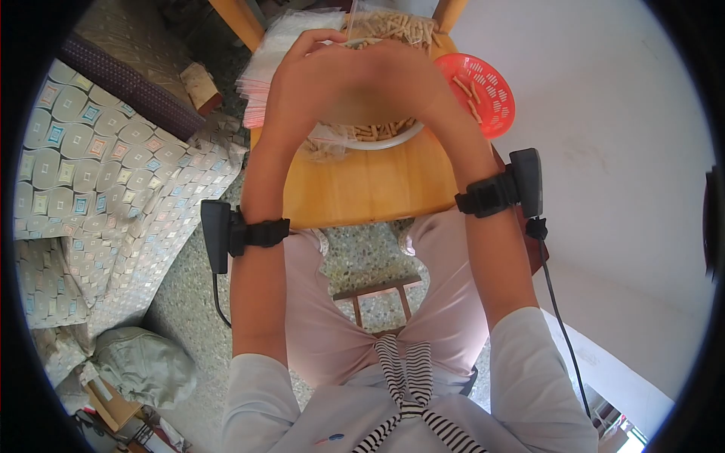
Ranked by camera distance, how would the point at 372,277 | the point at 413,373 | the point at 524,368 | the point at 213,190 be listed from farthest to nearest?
the point at 372,277 > the point at 213,190 > the point at 413,373 > the point at 524,368

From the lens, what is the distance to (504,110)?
1.065ft

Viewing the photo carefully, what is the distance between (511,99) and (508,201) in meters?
0.249

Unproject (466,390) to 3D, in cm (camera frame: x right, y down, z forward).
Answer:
(19.5, 33.1, 34.5)

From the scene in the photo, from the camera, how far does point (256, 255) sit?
220 millimetres

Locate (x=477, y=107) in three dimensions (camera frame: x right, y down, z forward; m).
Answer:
(0.198, -0.214, 0.349)

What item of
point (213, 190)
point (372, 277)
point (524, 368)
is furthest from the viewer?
point (372, 277)

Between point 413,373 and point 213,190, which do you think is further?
point 213,190

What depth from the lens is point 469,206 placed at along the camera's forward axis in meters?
0.223

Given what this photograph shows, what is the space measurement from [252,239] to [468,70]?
443 millimetres

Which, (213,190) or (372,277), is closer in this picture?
(213,190)

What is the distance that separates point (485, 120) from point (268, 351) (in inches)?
18.91

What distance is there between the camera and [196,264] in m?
0.816

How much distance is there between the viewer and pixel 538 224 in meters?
0.199

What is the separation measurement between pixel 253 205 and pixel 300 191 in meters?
0.153

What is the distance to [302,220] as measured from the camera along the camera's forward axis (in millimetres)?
368

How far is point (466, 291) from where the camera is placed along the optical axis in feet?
0.993

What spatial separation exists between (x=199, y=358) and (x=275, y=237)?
4.160ft

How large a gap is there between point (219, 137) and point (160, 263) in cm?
59.2

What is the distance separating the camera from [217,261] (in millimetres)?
187

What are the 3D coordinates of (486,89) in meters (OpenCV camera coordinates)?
(0.222, -0.253, 0.339)

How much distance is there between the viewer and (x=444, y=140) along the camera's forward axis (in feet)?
0.692
